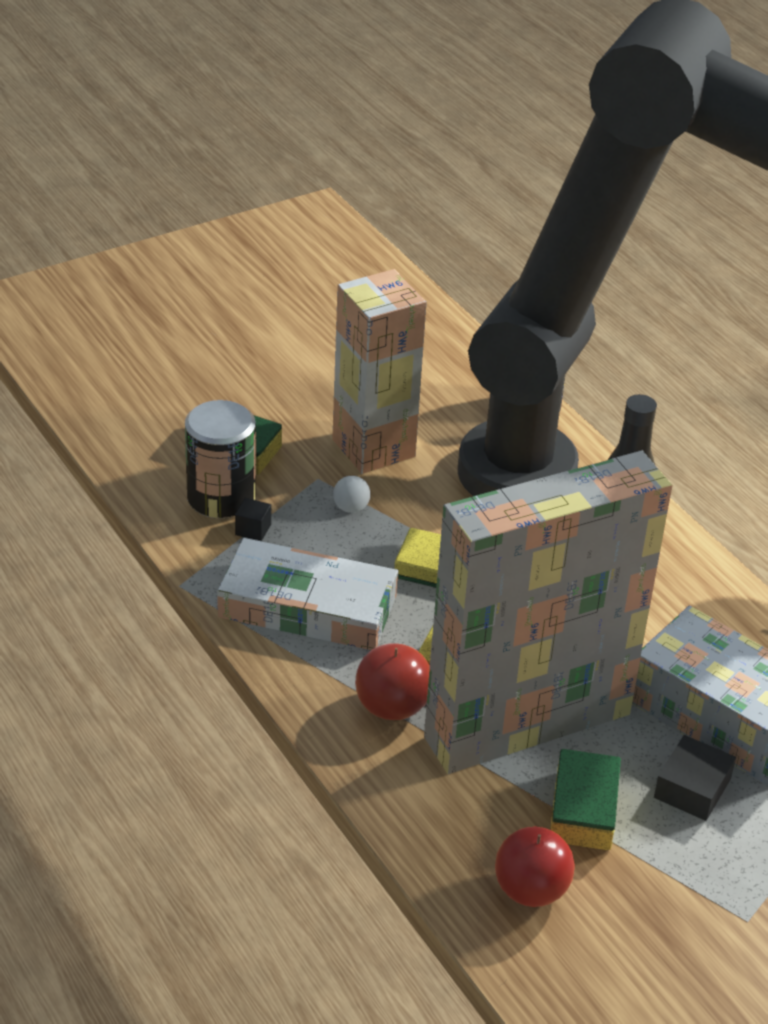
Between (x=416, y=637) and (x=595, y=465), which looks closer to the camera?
(x=595, y=465)

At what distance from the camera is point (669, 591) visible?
1986mm

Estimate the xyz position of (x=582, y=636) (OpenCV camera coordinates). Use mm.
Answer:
(181, 114, 1737)

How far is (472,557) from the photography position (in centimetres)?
160.2

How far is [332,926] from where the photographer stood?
2551 mm

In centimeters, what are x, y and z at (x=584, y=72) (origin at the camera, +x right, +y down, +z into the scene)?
(46.8, -102.5, 443.0)

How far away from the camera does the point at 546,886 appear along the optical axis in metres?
1.629

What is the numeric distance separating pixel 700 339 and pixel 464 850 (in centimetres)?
208.8

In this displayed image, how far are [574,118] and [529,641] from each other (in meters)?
2.759

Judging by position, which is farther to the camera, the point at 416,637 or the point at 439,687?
the point at 416,637

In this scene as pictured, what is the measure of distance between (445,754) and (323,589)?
9.23 inches

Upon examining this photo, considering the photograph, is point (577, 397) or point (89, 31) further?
point (89, 31)

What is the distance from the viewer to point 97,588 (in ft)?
9.943

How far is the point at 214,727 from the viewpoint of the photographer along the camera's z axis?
2.815 m

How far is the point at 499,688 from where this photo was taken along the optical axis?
1.731 meters

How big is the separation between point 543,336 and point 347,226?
2.093 ft

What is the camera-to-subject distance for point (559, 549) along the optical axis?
1.645 m

